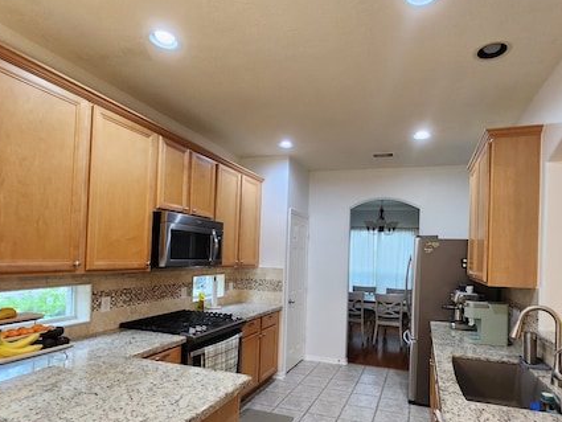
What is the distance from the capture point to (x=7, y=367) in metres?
1.68

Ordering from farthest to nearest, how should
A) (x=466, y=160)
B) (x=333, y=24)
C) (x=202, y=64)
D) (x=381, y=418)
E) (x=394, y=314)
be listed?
(x=394, y=314)
(x=466, y=160)
(x=381, y=418)
(x=202, y=64)
(x=333, y=24)

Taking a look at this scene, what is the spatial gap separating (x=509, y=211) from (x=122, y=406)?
2367 mm

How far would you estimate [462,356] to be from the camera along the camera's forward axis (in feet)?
6.11

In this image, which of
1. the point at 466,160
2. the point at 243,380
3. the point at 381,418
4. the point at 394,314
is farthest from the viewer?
the point at 394,314

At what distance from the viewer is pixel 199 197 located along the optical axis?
3076 millimetres

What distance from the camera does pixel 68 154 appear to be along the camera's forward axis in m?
2.04

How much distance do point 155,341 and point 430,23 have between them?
2.51 m

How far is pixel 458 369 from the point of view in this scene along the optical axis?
6.15 ft

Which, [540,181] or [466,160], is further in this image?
[466,160]

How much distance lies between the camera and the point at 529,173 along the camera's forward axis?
6.38 ft

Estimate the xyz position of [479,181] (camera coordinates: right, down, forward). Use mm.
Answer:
(1570, -218, 2385)

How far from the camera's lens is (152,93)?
9.19 ft

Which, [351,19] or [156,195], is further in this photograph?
[156,195]

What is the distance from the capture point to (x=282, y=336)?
12.6 ft

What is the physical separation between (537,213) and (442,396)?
1376 millimetres

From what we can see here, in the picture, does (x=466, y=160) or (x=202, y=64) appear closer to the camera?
(x=202, y=64)

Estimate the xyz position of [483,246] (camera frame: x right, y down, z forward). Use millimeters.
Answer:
(1437, 258, 2088)

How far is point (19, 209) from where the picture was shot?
1800 millimetres

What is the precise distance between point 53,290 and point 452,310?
3362 millimetres

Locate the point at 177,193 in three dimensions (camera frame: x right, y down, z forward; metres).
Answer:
(-0.82, -0.11, 2.83)

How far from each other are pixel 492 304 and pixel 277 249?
8.22 ft

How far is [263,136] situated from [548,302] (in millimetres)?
2894
